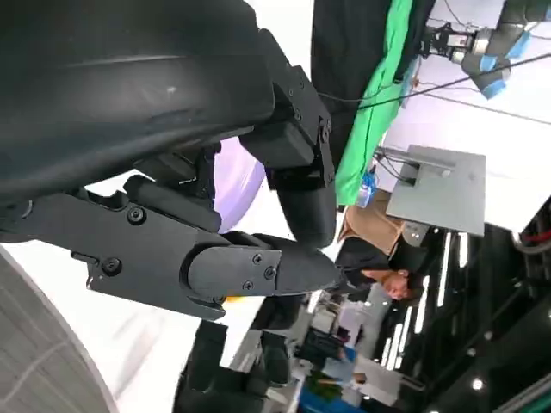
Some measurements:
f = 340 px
Operator: The person at column 383, row 277 closer than the spot at pixel column 466, row 290?
a: Yes
b: No
Robot: a
Operator: Tell me how far it is between the person at column 383, row 277 and the spot at pixel column 530, row 192.
a: 1.6 m
b: 0.7 m
c: 1.0 m
Robot: c
Operator: Tell me which of the spot at pixel column 436, row 275 and the spot at pixel column 289, row 46 is more distant from the lens.
a: the spot at pixel column 289, row 46
b: the spot at pixel column 436, row 275
Robot: b
Operator: State how much farther from the camera the spot at pixel column 450, row 120 is than the spot at pixel column 16, row 335.
a: 2.1 m
b: 1.0 m
c: 1.4 m
d: 3.0 m
Robot: b
Operator: Along the viewing direction, how far away is the spot at pixel column 346, row 261?
a: 1.9 m
b: 8.7 m
c: 3.2 m
d: 5.3 m
Robot: a
Operator: Is the spot at pixel column 530, row 192 more distant from the camera than 1 m?
a: Yes
b: No
Robot: a
